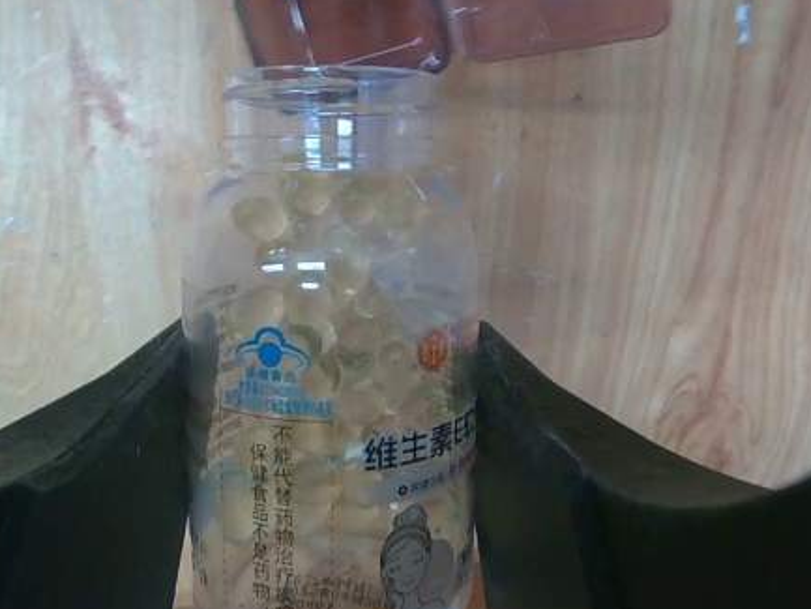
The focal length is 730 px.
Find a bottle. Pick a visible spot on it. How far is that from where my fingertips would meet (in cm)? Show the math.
Where the fingertips would meet: pixel (335, 339), depth ≈ 14.9 cm
Bottle: pixel (328, 289), depth ≈ 10.5 cm
Forward = object depth − fingertip depth = 10.5 − 14.9 = -4.4 cm
Right of the fingertips ≈ 0.1 cm
Down from the fingertips ≈ -1.3 cm
Straight-line distance = √(forward² + right² + down²) = √((-4.4)² + 0.1² + (-1.3)²) = 4.6 cm
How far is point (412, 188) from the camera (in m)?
0.11
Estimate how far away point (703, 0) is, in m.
0.17
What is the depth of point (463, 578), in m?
0.12
